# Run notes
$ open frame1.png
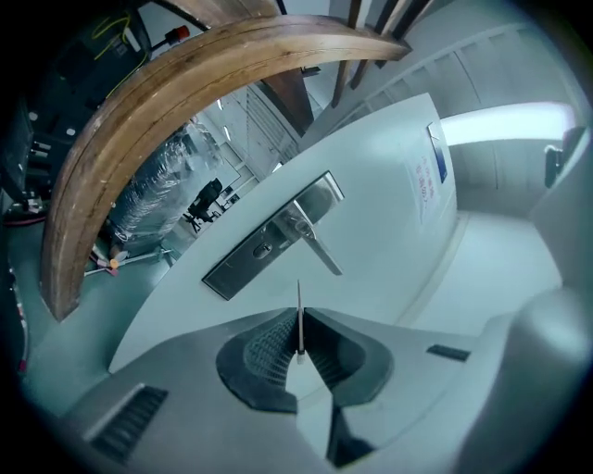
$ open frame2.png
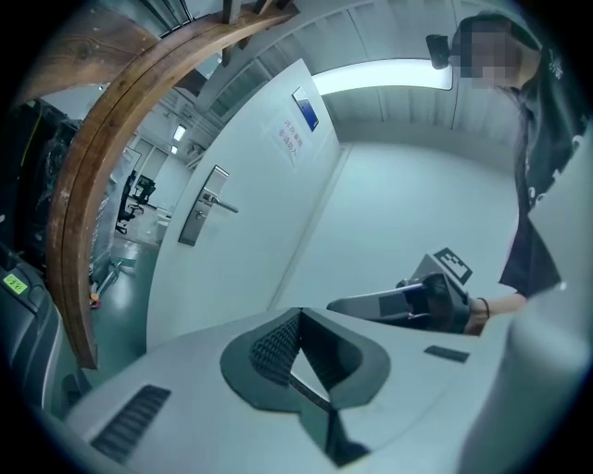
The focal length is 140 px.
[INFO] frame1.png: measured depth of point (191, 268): 9.0 inches.
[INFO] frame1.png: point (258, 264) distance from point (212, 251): 3.5 inches.
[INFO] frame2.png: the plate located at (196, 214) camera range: 18.9 inches.
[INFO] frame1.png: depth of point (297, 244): 11.5 inches.
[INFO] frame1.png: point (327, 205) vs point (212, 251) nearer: Point (212, 251).
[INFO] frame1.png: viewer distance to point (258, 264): 10.5 inches.
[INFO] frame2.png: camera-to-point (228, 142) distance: 18.5 inches.
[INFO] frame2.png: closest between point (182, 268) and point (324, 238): Point (182, 268).
